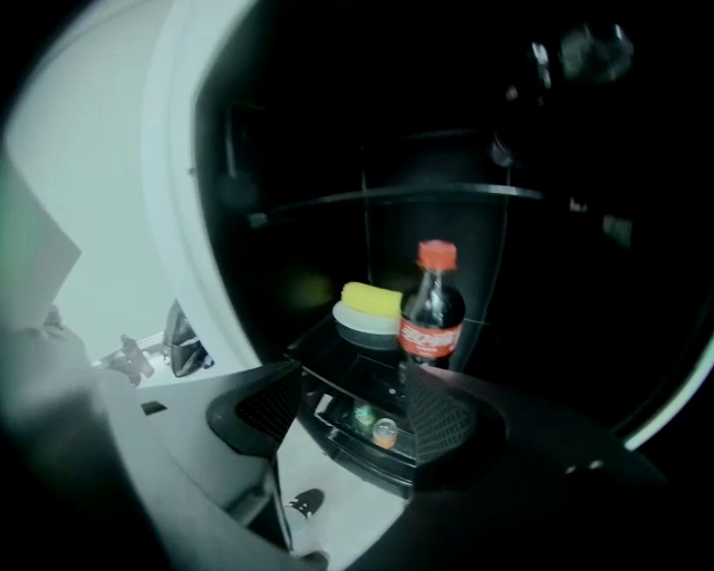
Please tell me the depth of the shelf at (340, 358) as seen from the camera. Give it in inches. Roughly 9.9 inches
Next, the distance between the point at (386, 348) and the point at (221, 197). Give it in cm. Roughly 30.2 centimetres
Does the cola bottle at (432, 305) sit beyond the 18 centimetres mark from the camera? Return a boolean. False
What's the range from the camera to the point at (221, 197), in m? Roughly 0.141 metres
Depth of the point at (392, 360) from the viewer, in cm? Roughly 24.0 centimetres
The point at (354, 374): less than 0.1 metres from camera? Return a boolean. False
